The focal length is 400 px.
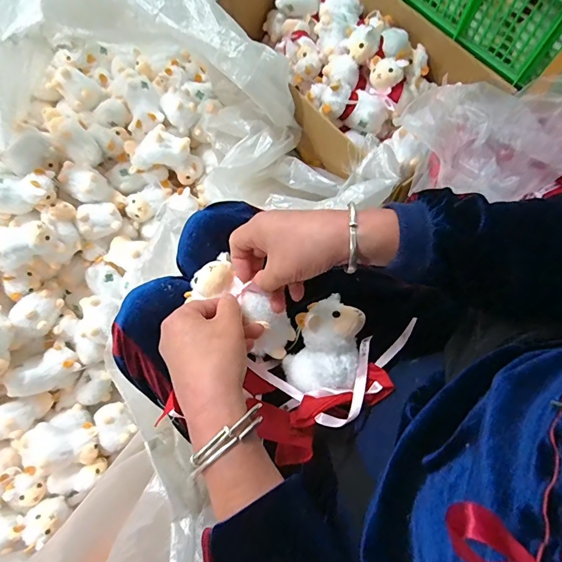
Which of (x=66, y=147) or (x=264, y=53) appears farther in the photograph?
(x=66, y=147)

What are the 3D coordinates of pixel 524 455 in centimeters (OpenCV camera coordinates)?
(14.3, 10.2, 23.1)

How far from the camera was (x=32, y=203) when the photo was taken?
0.71 m

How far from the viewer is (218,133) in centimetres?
76.7

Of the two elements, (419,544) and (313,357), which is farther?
(313,357)

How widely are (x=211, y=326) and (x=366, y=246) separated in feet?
0.47

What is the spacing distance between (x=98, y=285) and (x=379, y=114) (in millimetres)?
632

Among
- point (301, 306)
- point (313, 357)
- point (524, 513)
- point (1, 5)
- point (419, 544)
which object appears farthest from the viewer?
point (1, 5)

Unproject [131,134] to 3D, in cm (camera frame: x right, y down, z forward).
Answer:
(-30.3, -29.6, 79.9)

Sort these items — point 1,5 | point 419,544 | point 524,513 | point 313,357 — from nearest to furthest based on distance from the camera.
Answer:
point 524,513, point 419,544, point 313,357, point 1,5

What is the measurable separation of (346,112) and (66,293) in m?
0.66

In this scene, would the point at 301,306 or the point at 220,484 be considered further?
the point at 301,306

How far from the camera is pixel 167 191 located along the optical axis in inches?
32.15

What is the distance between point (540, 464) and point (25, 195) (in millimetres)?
807

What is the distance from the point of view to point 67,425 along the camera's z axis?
0.77 metres

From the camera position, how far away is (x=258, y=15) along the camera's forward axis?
0.84 metres

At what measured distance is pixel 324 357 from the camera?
40.1 cm

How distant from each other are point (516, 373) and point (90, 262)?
77.2cm

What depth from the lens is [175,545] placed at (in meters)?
0.52

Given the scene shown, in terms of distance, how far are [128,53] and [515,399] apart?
95.9cm

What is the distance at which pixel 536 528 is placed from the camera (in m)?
0.20

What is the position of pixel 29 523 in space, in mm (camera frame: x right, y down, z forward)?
(-422, 407, 663)

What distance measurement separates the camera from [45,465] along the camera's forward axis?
0.68 m
